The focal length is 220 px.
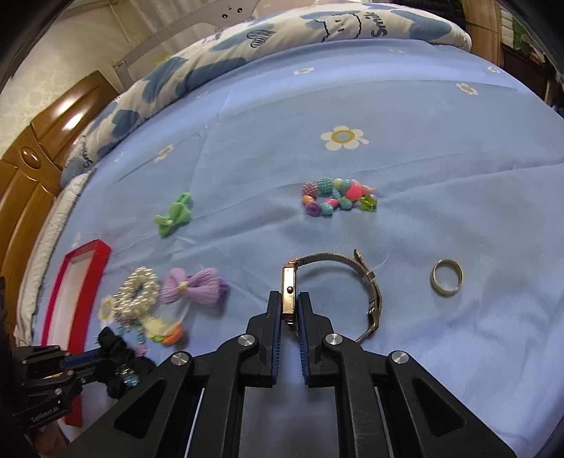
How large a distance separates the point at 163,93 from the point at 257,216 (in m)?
0.761

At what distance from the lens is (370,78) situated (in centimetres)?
27.7

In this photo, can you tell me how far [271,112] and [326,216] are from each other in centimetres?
21.9

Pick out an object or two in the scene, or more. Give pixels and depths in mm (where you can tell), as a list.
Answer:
- wristwatch (289, 289): 118 mm
- quilt (317, 28)
- ring (448, 280)
- bedsheet (405, 105): 213 mm

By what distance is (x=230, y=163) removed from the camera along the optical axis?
238mm

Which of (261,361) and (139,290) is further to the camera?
(139,290)

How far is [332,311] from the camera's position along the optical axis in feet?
0.403

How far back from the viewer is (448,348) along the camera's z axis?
0.086 m

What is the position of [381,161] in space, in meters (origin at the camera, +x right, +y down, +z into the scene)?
(0.086, -0.073, 0.175)

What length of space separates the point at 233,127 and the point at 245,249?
0.227 m

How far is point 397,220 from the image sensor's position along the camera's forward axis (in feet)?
0.461

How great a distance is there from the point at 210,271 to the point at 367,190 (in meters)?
0.127

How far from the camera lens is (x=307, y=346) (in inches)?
3.03

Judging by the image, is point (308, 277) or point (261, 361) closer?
point (261, 361)

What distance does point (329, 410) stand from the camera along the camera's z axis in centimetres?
9.0

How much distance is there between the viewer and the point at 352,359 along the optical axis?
0.066 meters

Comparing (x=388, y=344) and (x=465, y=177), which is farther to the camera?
(x=465, y=177)

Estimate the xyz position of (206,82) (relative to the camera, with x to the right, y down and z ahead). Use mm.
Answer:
(-273, -543, 555)
